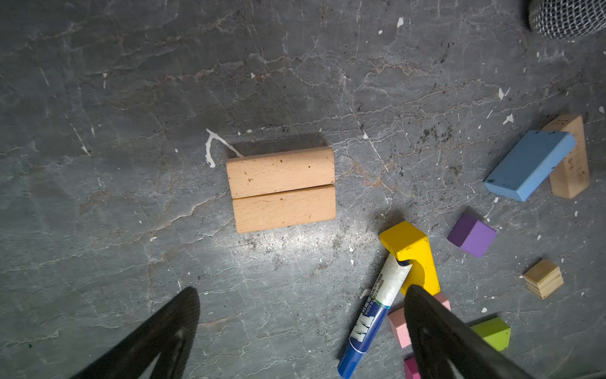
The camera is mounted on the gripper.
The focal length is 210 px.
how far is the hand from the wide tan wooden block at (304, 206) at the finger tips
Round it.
About 7 cm from the wide tan wooden block at (304, 206).

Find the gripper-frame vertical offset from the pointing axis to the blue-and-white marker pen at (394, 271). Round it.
For the arm to point straight at the blue-and-white marker pen at (394, 271), its up/down shift in the gripper's own frame is 6 cm down.

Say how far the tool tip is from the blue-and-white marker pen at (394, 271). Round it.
The blue-and-white marker pen is 12 cm away.

